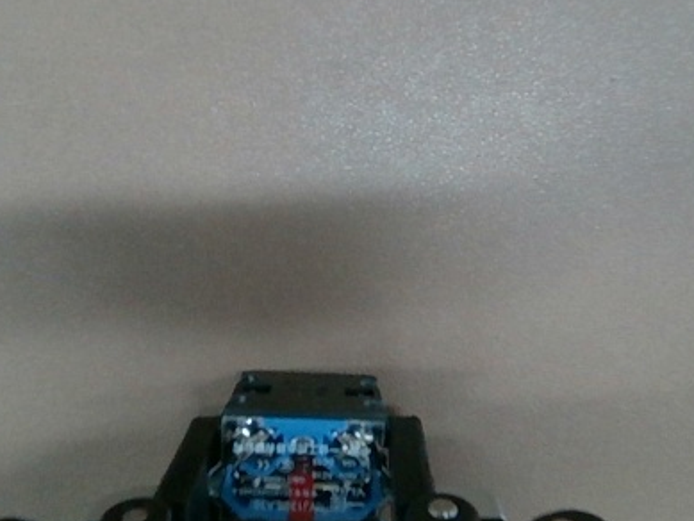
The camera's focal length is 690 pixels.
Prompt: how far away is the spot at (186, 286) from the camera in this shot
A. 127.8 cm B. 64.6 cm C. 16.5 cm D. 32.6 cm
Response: C

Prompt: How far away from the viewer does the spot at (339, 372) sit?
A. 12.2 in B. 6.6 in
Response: B

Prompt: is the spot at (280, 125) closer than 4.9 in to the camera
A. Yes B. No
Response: B

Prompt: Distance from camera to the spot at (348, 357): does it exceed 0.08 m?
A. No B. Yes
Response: B

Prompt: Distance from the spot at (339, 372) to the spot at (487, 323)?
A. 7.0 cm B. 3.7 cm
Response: B

